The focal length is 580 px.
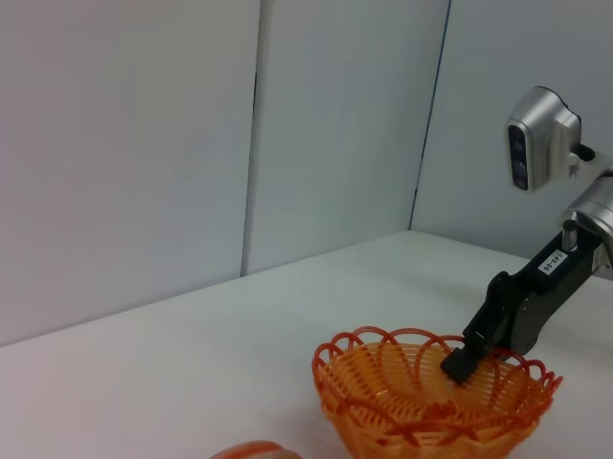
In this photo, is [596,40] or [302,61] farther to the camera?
[596,40]

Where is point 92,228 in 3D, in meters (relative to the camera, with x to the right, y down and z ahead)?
(-0.162, -0.003, 0.459)

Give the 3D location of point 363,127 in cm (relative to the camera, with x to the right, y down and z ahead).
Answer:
(8.0, -13.3, 74.0)

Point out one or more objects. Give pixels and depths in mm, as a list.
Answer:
- basket (431, 406): 376 mm

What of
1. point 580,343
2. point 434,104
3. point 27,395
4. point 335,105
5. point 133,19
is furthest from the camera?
point 434,104

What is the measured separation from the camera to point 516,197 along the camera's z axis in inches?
33.38

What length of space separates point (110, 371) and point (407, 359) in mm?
207

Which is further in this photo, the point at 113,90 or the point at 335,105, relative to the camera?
the point at 335,105

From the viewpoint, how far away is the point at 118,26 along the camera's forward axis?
426mm

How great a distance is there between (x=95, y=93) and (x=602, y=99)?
0.640m

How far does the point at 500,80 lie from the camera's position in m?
0.830

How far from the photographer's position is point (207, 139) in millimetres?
528

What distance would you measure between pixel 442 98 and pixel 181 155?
506mm

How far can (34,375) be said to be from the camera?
0.398 m

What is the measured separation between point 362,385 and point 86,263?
0.239 meters

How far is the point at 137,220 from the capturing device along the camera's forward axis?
1.614ft

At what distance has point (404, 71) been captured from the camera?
30.96 inches

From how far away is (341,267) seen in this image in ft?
2.329
